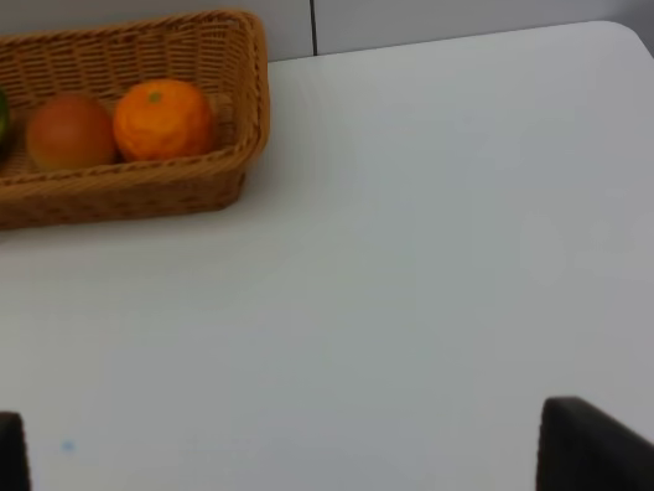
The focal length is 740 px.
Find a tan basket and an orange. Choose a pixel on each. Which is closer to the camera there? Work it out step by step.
Tan basket: pixel (214, 50), depth: about 64.8 cm
Orange: pixel (162, 117), depth: about 55.0 cm
Comparison: 55.0 < 64.8
Answer: orange
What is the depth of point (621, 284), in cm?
47.2
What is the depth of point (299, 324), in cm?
48.0
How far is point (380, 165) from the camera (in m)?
0.576
